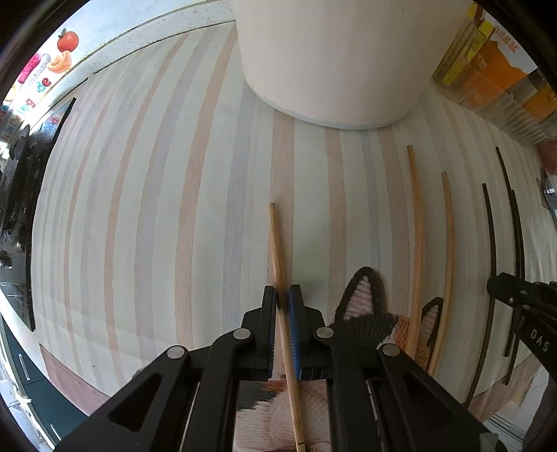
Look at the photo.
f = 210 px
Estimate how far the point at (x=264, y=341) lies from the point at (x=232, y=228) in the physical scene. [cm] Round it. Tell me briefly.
Around 8 cm, point to point.
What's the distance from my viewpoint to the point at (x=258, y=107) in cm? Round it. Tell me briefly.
Around 15 cm.
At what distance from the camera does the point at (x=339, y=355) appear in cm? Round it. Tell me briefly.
Roughly 6 cm.
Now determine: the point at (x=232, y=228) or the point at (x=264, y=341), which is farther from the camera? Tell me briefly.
the point at (x=232, y=228)
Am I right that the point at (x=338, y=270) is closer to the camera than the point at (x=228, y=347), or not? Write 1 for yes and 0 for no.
0
